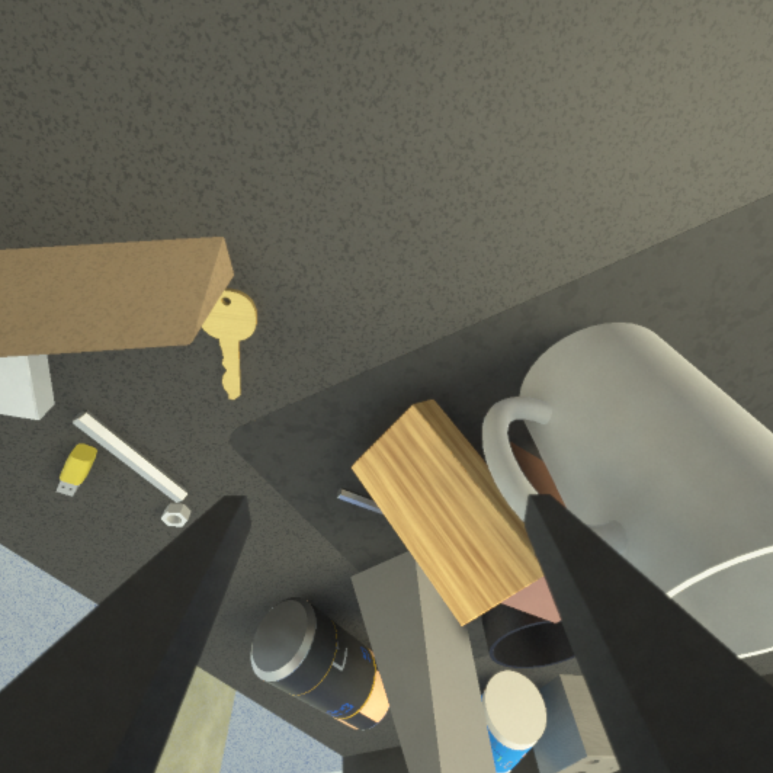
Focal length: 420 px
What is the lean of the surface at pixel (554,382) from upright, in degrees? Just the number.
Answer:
0
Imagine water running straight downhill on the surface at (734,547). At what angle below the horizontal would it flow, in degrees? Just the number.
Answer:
90
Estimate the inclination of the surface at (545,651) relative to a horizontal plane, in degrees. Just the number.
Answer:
90
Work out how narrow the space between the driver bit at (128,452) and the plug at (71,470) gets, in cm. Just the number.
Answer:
0.9
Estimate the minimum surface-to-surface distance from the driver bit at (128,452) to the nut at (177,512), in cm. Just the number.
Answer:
0.9
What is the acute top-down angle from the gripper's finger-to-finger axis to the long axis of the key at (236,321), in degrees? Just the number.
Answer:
80
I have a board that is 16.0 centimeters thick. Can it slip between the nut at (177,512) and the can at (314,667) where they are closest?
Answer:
No
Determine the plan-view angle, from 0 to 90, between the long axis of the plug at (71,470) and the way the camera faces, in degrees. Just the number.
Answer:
40
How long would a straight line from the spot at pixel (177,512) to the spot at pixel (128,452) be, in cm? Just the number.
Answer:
5.0
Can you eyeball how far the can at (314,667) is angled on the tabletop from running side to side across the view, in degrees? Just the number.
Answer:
64
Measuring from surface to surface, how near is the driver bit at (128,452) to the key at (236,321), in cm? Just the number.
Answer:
6.2
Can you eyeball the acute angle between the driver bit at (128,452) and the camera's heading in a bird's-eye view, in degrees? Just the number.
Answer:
22
